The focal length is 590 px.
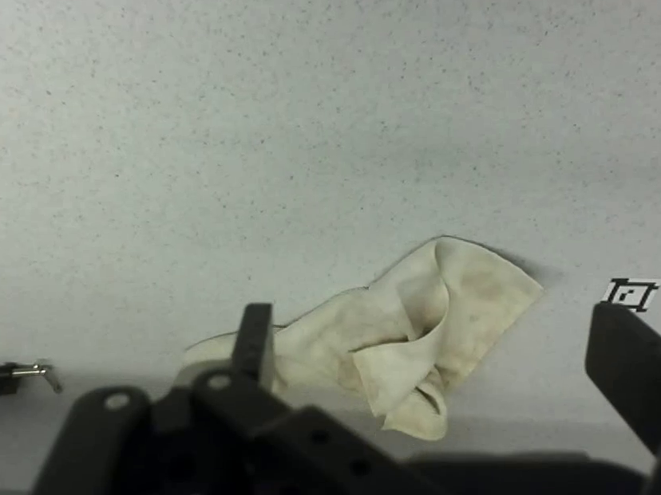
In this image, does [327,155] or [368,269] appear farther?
[368,269]

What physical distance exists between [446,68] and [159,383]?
0.409m

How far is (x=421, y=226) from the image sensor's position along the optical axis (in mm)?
432

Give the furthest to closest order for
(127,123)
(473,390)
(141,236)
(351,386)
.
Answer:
(473,390) > (351,386) > (141,236) > (127,123)

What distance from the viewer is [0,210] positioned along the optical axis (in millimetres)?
425

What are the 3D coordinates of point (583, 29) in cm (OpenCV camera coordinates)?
(13.9, -12.1, 32.8)

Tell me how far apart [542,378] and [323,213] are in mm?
301

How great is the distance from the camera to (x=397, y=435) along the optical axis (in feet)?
1.982

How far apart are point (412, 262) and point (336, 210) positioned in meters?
0.073

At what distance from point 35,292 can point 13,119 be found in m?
0.172

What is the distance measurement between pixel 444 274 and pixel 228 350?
0.207 m

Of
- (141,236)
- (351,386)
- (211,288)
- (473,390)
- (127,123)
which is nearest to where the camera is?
(127,123)

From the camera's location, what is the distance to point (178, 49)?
337 mm

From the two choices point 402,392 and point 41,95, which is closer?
point 41,95

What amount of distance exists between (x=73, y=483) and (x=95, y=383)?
0.534 metres

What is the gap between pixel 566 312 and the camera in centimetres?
50.4

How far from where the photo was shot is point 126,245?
45.0 cm

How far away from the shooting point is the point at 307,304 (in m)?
0.497

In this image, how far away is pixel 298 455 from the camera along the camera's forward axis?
0.088 m

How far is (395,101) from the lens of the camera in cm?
35.9

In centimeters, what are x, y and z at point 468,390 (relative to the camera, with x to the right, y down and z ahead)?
(13.7, 14.4, 58.9)

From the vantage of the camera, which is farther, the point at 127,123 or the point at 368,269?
the point at 368,269

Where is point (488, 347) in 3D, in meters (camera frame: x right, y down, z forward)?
(0.134, 0.086, 0.501)
